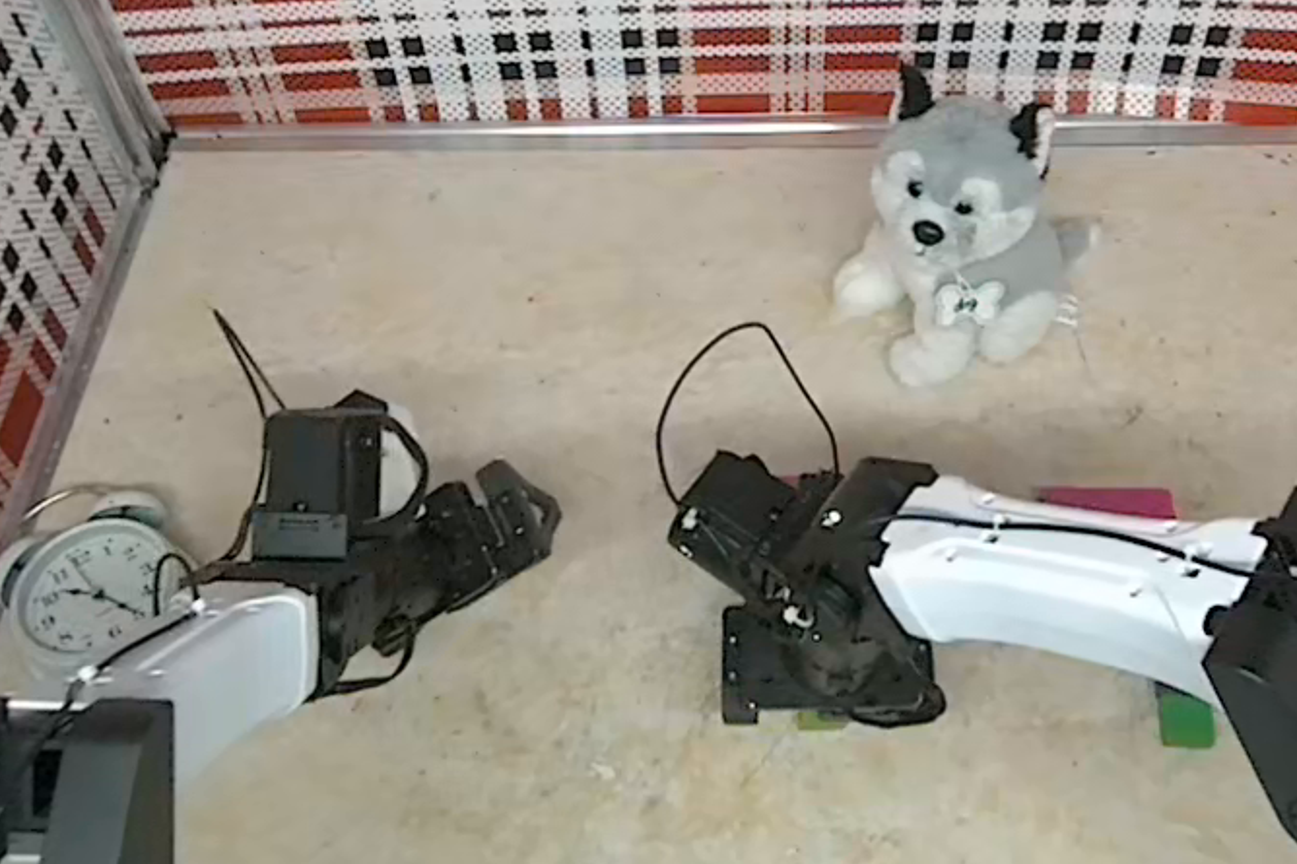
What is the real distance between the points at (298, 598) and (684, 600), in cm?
35.4
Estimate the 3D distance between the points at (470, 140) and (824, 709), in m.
0.69
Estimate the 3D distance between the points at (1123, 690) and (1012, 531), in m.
0.37
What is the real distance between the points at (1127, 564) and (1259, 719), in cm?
8.1
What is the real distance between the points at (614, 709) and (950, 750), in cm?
21.6
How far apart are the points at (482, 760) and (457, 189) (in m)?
0.49
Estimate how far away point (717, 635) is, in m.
0.95
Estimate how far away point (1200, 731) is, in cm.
90.1
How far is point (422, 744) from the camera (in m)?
0.90
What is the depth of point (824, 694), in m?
0.80
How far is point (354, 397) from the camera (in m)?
0.89
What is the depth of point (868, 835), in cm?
86.1
